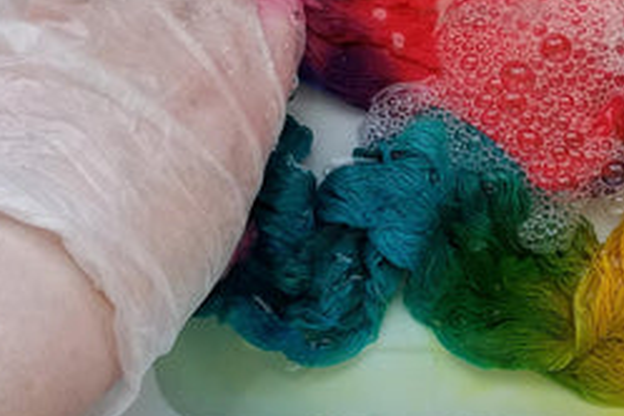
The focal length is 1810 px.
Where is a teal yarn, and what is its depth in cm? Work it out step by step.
Location: (407, 246)
Opposite edges: (246, 246), (587, 256)
Apparent span = √((587 − 246)² + (256 − 246)²) = 341 px
Real span ≈ 10.9 cm
Distance = focal length × real span / apparent span = 1810 × 10.9 / 341 = 57.9 cm
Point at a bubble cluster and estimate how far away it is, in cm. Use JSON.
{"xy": [595, 66], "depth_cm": 59.9}
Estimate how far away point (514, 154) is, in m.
0.592
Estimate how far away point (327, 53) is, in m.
0.590
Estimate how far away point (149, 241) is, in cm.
50.6
